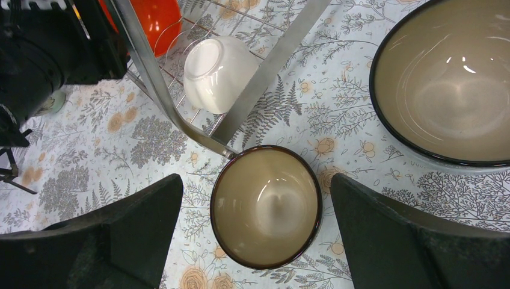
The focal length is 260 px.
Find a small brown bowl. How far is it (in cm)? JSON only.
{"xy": [266, 198], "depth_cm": 29.1}
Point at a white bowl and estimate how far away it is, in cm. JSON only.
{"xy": [222, 64], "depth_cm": 27.9}
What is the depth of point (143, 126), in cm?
43.9
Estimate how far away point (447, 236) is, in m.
0.059
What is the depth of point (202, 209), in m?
0.337
